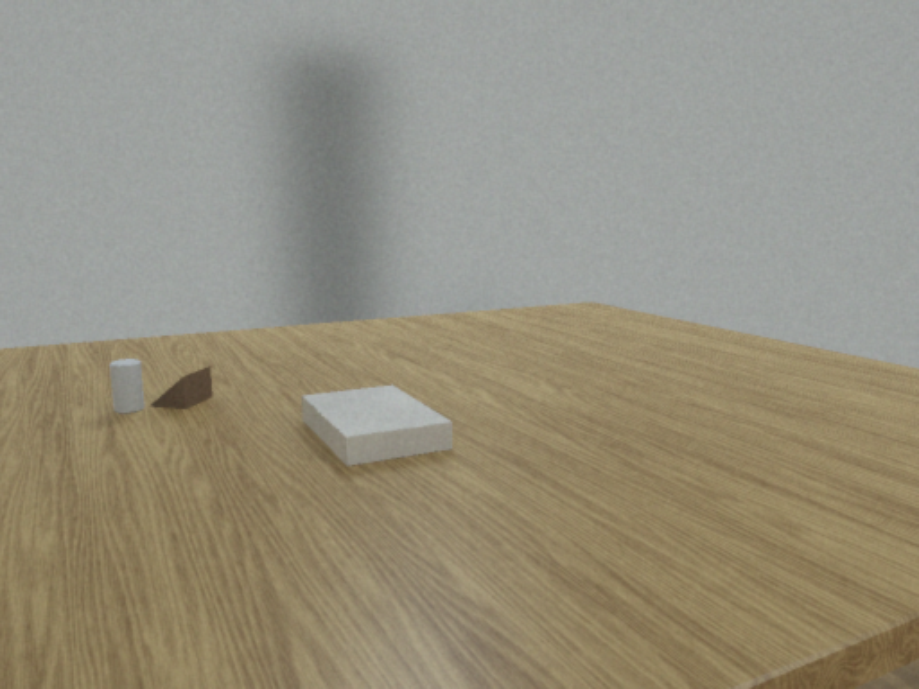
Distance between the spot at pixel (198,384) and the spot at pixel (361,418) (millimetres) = 235 millimeters
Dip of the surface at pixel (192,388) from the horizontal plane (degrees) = 90 deg
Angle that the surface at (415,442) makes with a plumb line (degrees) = 0 deg
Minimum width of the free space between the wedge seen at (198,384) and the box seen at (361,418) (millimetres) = 133 millimeters
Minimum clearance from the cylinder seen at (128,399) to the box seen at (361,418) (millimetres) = 173 millimeters
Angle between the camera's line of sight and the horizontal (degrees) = 11 deg
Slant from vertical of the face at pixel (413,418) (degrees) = 88 deg
